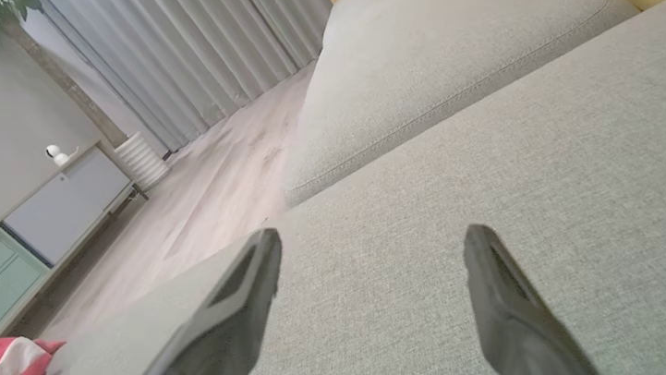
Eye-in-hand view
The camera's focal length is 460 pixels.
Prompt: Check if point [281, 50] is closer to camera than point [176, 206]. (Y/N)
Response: N.

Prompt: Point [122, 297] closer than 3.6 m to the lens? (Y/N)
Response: Y.

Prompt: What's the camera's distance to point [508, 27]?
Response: 0.60 m.

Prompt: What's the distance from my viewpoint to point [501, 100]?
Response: 0.41 m.

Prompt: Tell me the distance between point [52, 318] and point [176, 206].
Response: 0.79 m.

